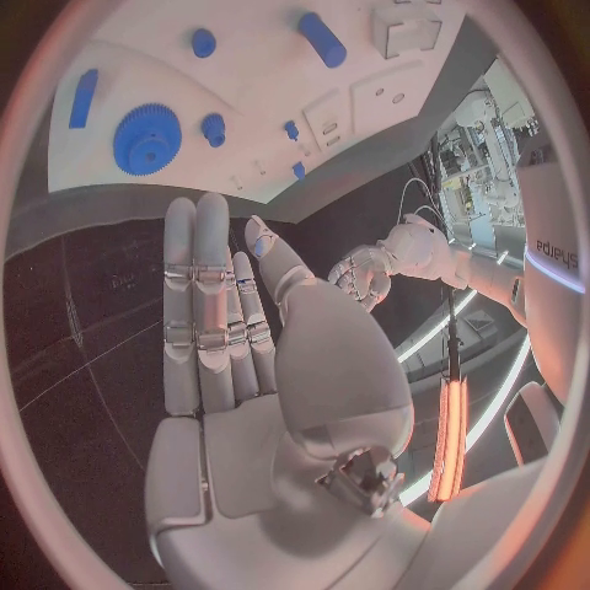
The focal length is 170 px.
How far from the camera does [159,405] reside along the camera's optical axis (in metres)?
0.469

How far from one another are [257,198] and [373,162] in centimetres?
36.7

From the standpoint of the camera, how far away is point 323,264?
98.9 centimetres

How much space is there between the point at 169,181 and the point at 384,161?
581 mm

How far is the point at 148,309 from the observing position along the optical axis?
527 millimetres

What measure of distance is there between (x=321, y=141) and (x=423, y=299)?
1.370 m

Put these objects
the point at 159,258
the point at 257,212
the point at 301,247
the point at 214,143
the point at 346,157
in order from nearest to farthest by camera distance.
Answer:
the point at 214,143 < the point at 346,157 < the point at 257,212 < the point at 159,258 < the point at 301,247

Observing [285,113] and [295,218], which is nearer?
[285,113]

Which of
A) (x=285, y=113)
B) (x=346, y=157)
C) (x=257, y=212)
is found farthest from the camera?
(x=257, y=212)

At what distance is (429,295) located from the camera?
3.527 ft

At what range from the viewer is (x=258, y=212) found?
43.0 centimetres

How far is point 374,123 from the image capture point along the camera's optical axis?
0.693 feet

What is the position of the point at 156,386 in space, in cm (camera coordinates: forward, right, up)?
(48.4, -51.5, -28.8)

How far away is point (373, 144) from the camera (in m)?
0.294

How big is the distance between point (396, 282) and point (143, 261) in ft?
4.813

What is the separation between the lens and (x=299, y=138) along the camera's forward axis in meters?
0.209

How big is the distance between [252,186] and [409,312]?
135.3 centimetres

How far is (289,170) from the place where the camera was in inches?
11.41

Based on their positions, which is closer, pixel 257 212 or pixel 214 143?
pixel 214 143

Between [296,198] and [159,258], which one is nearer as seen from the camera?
[296,198]

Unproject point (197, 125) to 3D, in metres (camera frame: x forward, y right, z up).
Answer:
(0.114, -0.089, 0.131)

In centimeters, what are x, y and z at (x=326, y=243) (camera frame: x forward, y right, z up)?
(94.9, 22.0, 23.7)

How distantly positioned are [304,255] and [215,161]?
0.828 m
